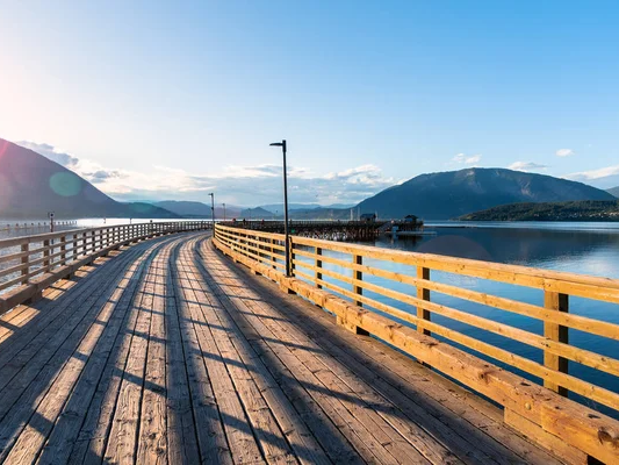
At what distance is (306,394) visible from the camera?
3.79m

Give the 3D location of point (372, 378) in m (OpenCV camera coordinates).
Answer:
(0.67, 1.56, 4.25)

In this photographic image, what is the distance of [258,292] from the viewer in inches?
367

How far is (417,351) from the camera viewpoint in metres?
4.52

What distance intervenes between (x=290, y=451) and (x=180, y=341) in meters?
3.11

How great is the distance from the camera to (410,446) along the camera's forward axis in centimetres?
295

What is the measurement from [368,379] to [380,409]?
26.7 inches

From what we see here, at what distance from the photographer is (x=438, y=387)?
13.4 ft

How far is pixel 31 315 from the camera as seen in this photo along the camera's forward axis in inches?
266

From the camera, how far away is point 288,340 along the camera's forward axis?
559 centimetres

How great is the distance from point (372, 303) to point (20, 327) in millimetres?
5459

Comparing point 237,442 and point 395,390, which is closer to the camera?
point 237,442

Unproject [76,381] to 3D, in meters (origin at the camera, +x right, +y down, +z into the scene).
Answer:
(-2.44, 1.56, 4.04)

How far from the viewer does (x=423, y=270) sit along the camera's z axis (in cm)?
471

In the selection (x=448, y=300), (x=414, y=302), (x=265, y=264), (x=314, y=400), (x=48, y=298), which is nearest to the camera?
(x=314, y=400)

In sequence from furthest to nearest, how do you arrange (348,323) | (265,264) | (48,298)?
(265,264)
(48,298)
(348,323)

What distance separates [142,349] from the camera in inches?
202

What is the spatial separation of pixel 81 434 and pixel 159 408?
0.63m

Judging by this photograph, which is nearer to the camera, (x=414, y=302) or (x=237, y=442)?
(x=237, y=442)

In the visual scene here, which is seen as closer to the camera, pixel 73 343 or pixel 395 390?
pixel 395 390

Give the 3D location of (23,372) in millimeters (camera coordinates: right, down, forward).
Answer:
(-3165, 1553, 4270)

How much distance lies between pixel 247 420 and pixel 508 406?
7.14 ft

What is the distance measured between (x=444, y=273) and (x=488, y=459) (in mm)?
32172
